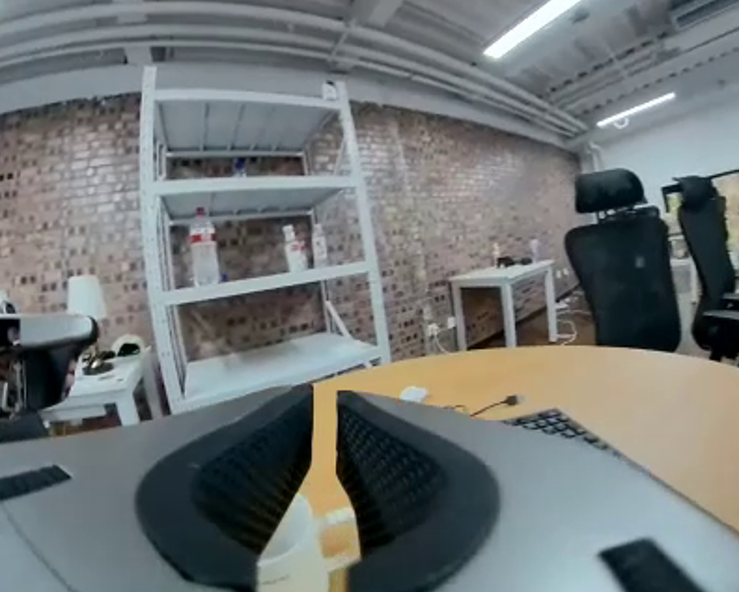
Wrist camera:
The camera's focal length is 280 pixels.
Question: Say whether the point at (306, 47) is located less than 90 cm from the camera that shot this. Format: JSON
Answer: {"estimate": false}

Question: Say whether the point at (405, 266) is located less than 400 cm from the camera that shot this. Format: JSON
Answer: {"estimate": true}

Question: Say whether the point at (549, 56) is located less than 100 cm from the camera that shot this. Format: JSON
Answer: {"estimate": false}

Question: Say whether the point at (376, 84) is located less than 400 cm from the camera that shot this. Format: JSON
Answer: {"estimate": true}

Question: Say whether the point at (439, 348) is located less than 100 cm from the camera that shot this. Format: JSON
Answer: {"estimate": false}

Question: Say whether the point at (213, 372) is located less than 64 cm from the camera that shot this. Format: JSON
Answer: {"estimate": false}

